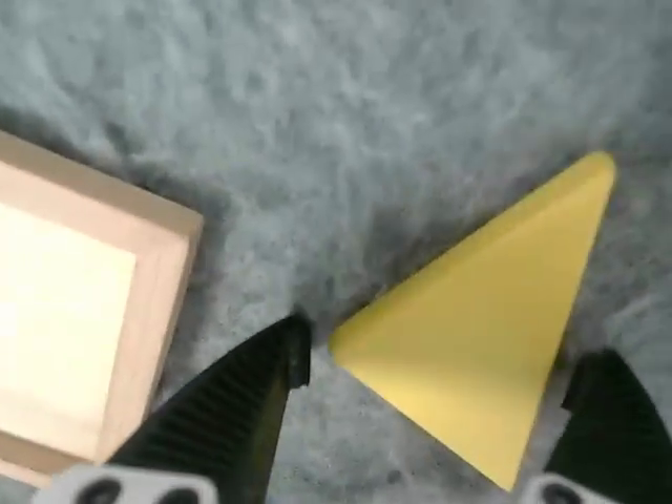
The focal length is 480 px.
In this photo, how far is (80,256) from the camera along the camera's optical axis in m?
0.106

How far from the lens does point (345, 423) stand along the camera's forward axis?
0.437ft

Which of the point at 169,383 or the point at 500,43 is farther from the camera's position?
the point at 169,383

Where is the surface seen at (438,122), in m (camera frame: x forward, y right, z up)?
(0.082, 0.019, 0.021)

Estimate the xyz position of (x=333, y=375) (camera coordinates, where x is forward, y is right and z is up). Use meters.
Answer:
(0.123, 0.001, -0.033)

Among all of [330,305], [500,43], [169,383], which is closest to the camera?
[500,43]

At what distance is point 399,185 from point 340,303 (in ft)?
0.107

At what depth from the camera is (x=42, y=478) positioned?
151 millimetres

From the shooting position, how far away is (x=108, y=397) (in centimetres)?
12.5

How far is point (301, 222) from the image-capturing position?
0.097 meters

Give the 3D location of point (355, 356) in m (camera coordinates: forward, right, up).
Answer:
(0.107, 0.006, -0.025)

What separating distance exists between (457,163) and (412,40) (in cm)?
2.3

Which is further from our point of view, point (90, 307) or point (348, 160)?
point (90, 307)

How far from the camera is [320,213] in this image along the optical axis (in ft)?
0.314

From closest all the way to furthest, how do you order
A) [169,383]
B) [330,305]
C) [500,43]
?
[500,43]
[330,305]
[169,383]

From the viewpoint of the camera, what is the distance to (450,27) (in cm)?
7.4

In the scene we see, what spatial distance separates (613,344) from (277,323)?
75mm

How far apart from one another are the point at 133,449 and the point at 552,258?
8.0cm

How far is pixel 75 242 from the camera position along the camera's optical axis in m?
0.104

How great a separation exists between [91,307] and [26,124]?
1.75 inches

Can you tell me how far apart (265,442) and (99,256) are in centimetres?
5.4

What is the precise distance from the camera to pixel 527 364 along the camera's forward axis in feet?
0.334

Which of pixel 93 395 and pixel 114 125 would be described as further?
pixel 93 395
